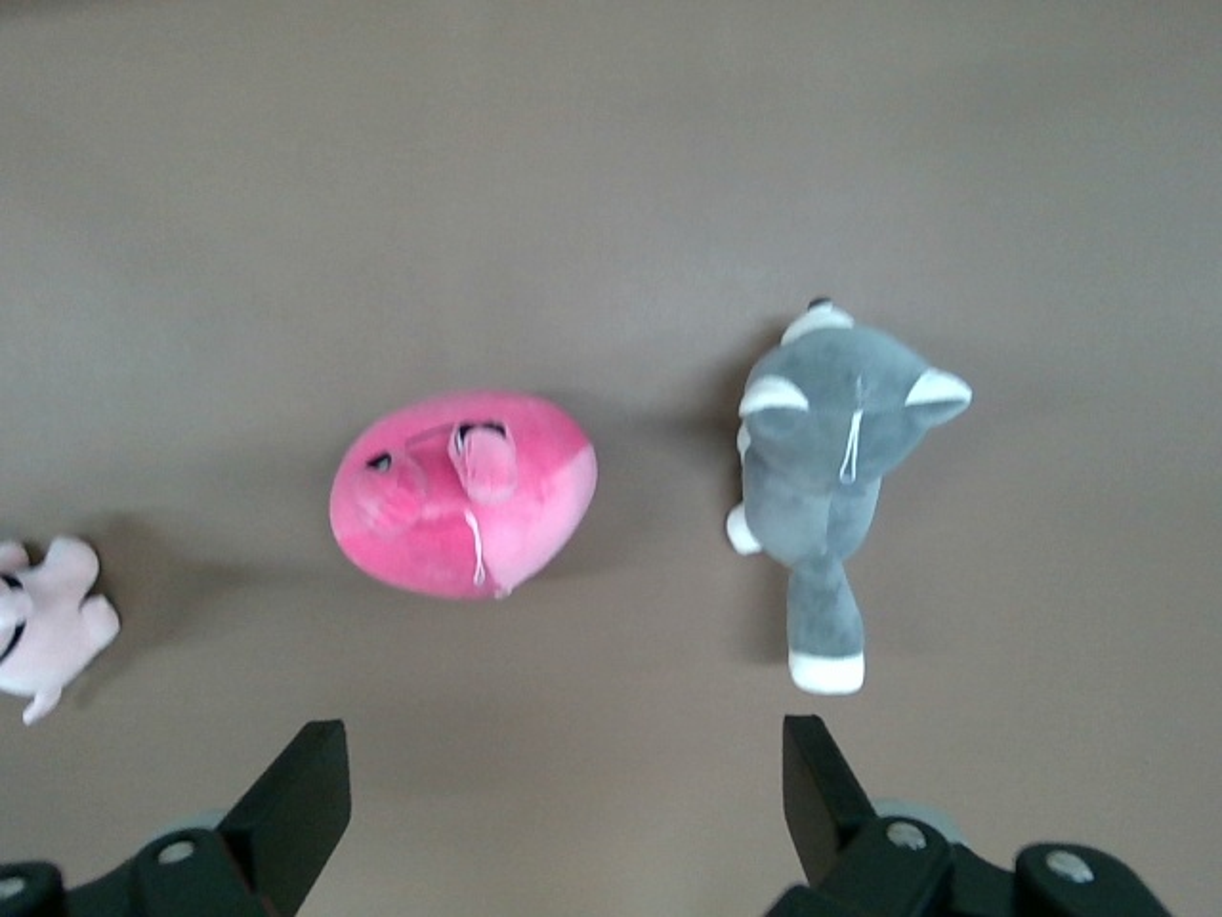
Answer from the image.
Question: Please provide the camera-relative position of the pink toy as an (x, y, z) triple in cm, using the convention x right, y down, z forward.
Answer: [-9.1, 1.9, 44.6]

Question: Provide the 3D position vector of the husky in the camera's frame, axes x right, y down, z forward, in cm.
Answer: [13.7, -0.1, 46.4]

